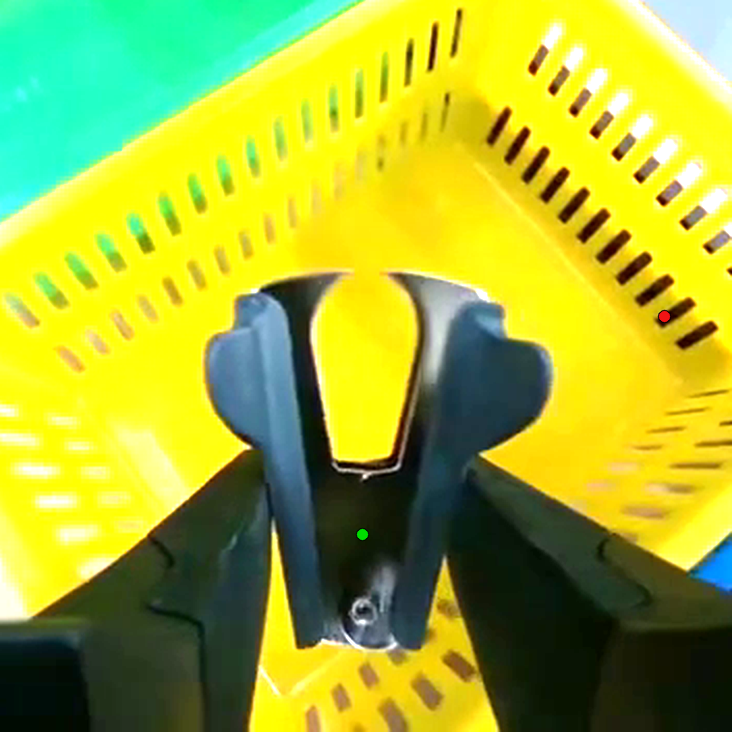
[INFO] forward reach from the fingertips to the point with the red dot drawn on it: 2.3 inches
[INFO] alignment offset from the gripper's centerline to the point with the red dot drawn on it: right by 3.0 inches; up by 0.3 inches
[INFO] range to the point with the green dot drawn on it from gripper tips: 0.6 inches
